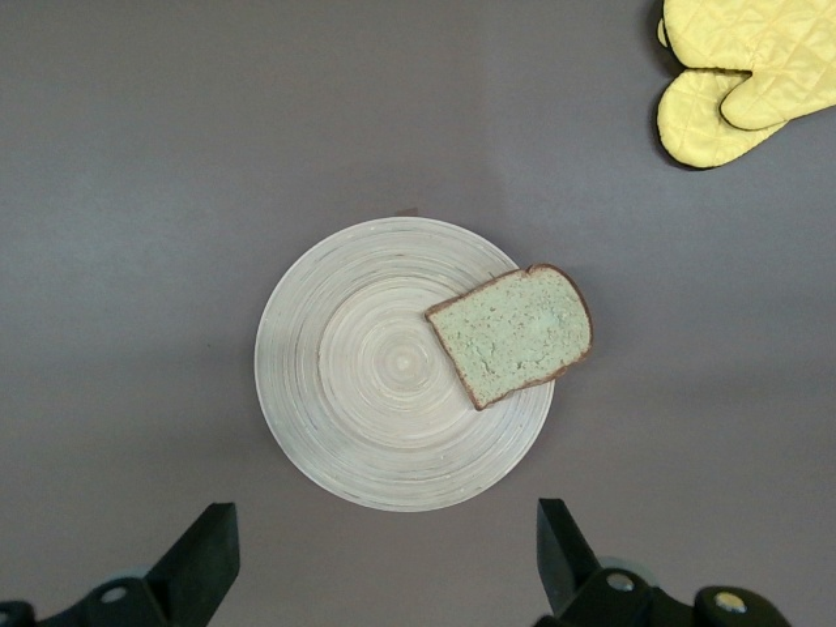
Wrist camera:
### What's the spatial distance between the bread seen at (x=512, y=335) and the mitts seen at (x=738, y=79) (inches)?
13.2 in

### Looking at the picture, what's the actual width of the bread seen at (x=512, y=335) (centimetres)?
14.0 cm

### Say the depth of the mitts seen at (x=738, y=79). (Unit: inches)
19.4 in

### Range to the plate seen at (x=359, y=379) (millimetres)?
534 mm

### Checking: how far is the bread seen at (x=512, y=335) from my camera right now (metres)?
0.488 m

